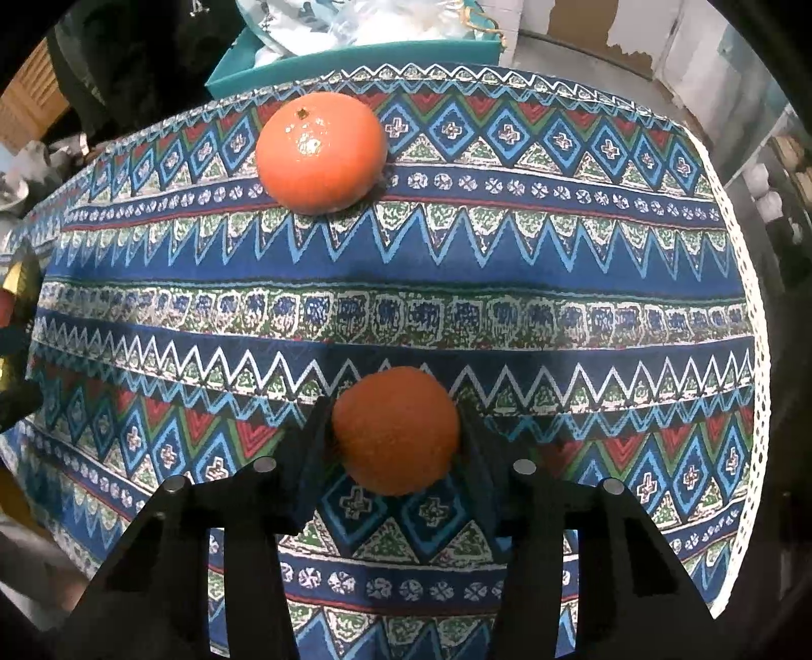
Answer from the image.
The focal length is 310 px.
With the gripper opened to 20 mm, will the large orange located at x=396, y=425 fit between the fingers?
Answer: Nope
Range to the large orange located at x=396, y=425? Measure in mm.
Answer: 93 mm
